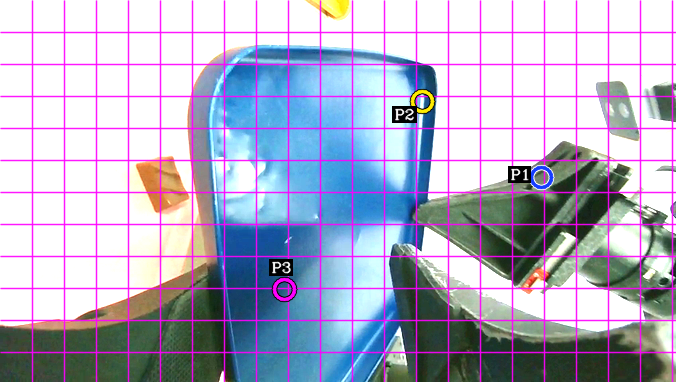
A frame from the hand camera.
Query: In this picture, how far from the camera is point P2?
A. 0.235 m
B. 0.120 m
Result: A
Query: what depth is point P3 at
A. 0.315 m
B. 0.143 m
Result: B
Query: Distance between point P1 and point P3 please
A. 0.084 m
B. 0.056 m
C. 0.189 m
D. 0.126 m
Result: C
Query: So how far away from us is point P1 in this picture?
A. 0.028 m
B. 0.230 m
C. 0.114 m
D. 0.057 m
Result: B
